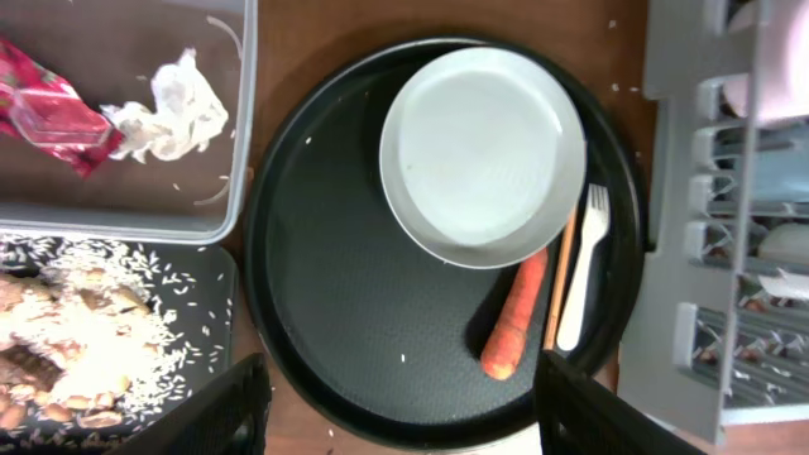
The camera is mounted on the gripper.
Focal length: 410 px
Determine the left-right offset of the carrot at pixel (503, 348) from the fingertips.
3.4 inches right
Determine how far the end effector tips are from the chopstick.
roughly 13.0 inches
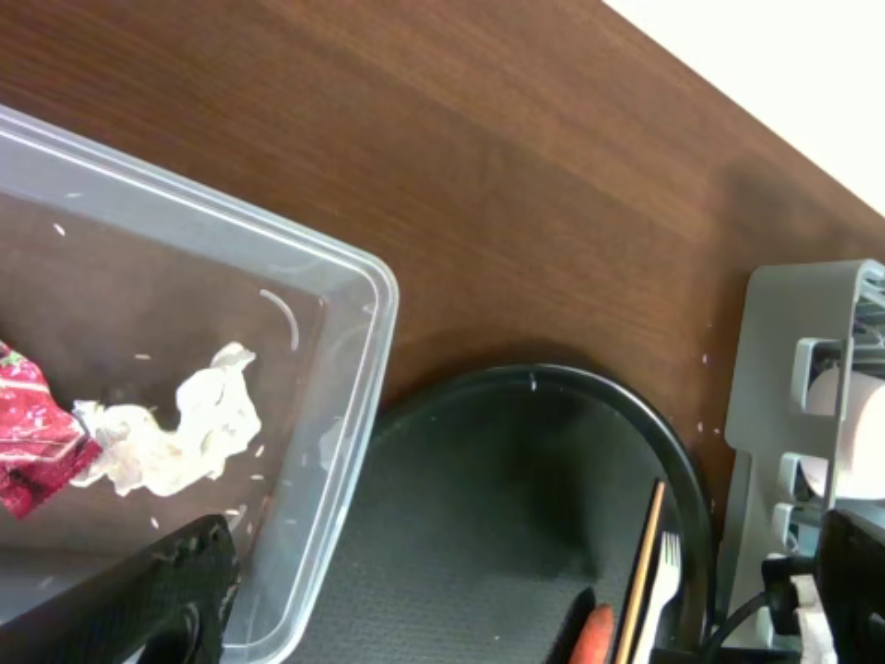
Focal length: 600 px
Determine the left-right offset of the white tissue from the fingertips.
7.3 inches left
Determine how far the end effector tips are from the red wrapper.
roughly 11.5 inches
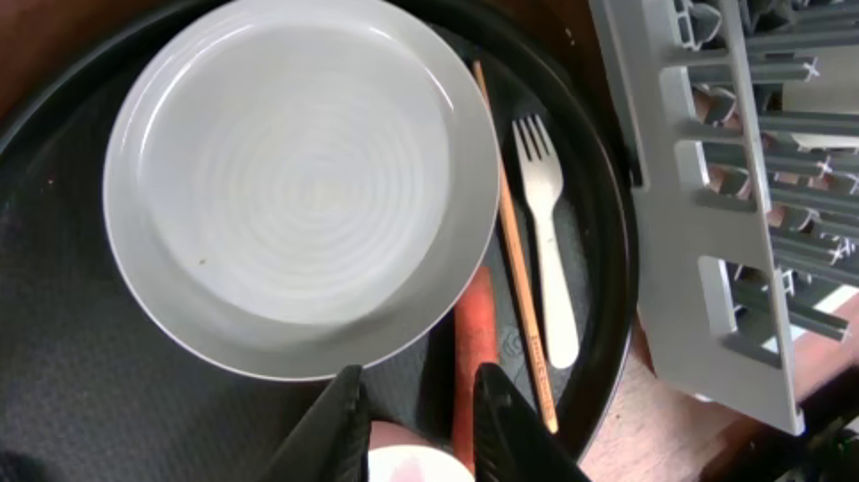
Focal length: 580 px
Determine the left-right offset of the chopstick from the fingertips.
2.7 inches right
Determine how far the end effector tips are from the fork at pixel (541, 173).
roughly 9.7 inches
